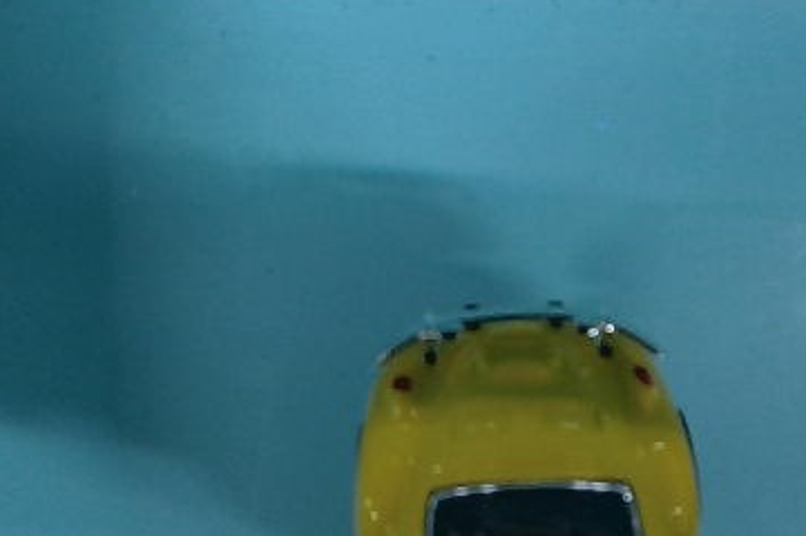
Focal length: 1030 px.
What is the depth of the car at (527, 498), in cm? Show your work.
Real size ~ 4.4 cm
Endpoints: (356, 498), (699, 498)
Apparent size = 699 - 356 = 343 px
Depth = focal length * real size / apparent size = 1030 * 4.4 / 343 = 13.2 cm
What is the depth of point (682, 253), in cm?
17.6
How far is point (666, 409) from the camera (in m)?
0.14
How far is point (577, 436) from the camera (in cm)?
12.9
